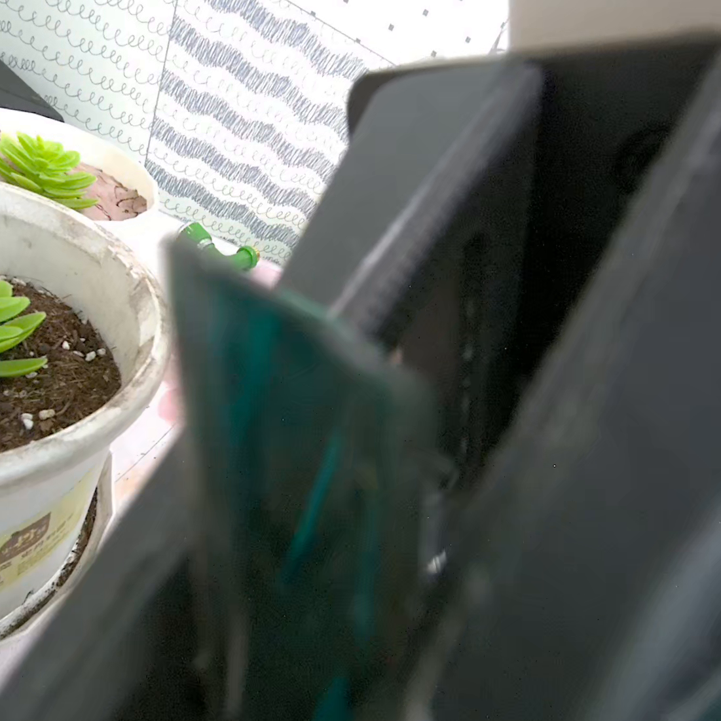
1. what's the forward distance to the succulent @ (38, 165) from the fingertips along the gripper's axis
23.3 cm
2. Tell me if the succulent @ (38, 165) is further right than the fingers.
nope
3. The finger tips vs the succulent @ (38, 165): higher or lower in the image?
lower
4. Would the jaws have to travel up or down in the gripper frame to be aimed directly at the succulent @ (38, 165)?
up
